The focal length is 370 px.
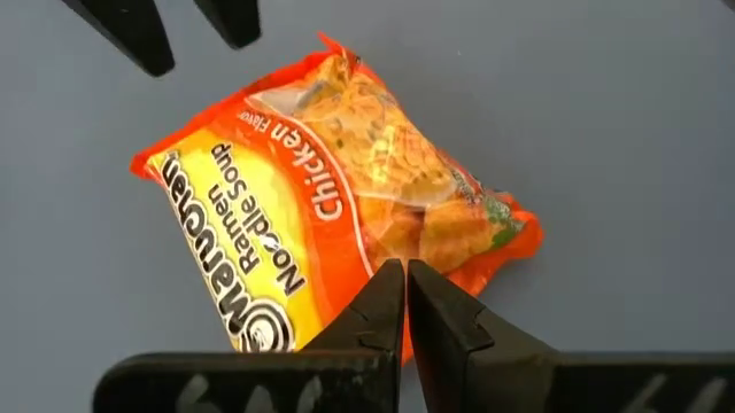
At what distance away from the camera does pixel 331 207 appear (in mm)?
123

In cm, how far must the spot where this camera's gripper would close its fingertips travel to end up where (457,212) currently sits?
2.8

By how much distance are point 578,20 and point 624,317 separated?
0.14 meters

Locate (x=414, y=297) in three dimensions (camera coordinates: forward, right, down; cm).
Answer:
(8.9, 1.0, 2.1)

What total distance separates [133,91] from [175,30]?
47 millimetres

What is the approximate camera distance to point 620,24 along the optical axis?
0.17 metres

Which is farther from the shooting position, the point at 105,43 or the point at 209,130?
the point at 105,43

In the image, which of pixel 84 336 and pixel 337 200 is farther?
pixel 84 336

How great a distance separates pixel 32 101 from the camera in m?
0.23

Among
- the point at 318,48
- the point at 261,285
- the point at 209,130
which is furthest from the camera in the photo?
the point at 318,48

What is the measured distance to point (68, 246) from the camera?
18.2 centimetres

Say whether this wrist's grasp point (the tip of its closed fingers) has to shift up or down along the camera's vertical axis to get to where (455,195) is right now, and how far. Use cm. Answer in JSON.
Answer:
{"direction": "up", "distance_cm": 2.4}

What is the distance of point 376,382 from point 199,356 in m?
0.02

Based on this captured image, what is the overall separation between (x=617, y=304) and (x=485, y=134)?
84 millimetres

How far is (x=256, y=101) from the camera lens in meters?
0.15

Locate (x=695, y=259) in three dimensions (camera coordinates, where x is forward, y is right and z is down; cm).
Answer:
(13.3, 11.7, 1.8)

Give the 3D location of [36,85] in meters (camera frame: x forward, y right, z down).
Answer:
(0.231, -0.210, -0.078)

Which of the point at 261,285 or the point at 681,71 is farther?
the point at 681,71

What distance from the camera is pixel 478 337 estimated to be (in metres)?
0.06

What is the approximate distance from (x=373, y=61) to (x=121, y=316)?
169mm

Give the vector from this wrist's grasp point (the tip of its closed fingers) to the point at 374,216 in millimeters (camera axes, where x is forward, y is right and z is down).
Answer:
(11, -9, -17)

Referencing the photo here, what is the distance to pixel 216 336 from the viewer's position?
0.15 m

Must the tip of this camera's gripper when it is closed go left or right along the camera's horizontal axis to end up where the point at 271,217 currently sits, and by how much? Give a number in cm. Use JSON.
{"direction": "left", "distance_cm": 4.4}

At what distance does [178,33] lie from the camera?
0.741ft

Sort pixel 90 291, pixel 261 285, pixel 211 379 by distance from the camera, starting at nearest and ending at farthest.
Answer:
1. pixel 211 379
2. pixel 261 285
3. pixel 90 291

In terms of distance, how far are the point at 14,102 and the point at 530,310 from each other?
0.31m

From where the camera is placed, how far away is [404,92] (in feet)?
0.59
